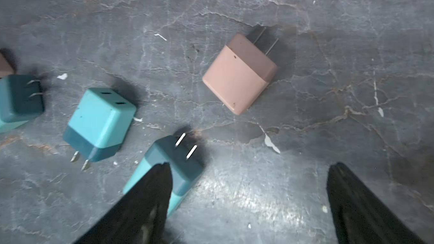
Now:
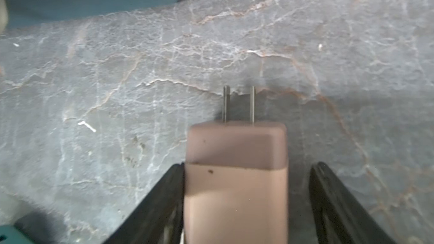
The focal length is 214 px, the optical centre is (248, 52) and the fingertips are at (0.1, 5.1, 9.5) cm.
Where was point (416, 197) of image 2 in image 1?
[352, 87]
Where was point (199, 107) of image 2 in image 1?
[235, 30]
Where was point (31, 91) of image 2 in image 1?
[120, 12]
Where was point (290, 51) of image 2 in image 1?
[295, 3]
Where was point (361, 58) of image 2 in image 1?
[337, 11]
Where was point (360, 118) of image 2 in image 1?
[330, 44]
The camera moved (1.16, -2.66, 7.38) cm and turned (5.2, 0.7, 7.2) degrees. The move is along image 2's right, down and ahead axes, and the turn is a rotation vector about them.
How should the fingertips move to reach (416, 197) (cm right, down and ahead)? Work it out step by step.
Match in image 1: (352, 87)
Lens distortion: small
Corrected for the turn = (352, 87) rotated by (-5.2, -0.7, -7.2) degrees = (355, 94)
Parallax in y = 94 − 197 = -103 px
Pixels from centre = 94 − 52 = 42 px
Depth = (focal length × move down − pixels from centre × move ahead) / parallax = (214 × (-2.66) − 42 × 7.38) / (-103) = (-569.24 − 309.96) / (-103) = -879.2 / (-103) = 8.5 cm
Right of the camera ≈ 6.7 cm
Down from the camera ≈ 5.4 cm
From the fingertips = (right, down, depth) − fingertips = (6.7, 5.4, 8.5) − (0.1, 5.1, 9.5) = (6.6, 0.3, -1.0) cm
Between the fingers? no
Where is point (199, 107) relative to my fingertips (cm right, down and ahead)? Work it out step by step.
Match in image 1: (235, 30)
Lens distortion: small, but non-square pixels can throw off triangulation
Estimated depth ≈ 11.7 cm
Right of the camera ≈ -2.7 cm
Down from the camera ≈ 2.8 cm
From the fingertips = (right, down, depth) − fingertips = (-2.7, 2.8, 11.7) − (0.1, 5.1, 9.5) = (-2.8, -2.3, 2.2) cm
Between the fingers? no
